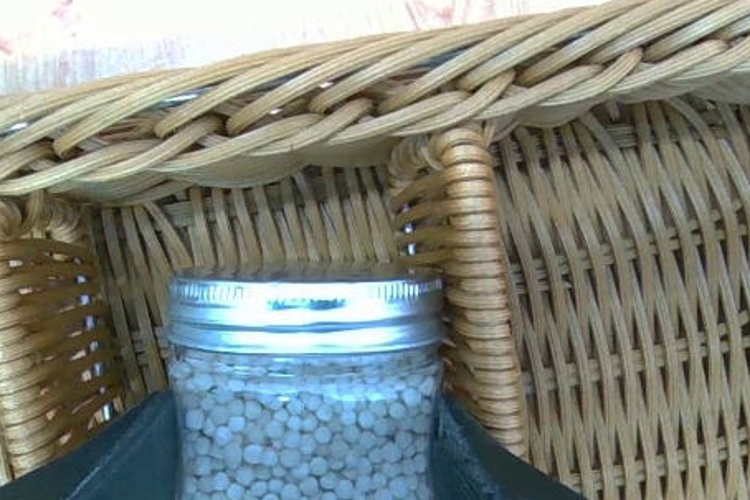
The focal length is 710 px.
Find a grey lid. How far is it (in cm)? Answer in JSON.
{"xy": [299, 309], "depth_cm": 12.3}
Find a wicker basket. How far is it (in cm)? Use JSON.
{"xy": [704, 177], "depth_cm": 18.0}
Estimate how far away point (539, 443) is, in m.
0.189
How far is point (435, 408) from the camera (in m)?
0.135
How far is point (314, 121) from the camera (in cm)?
12.6
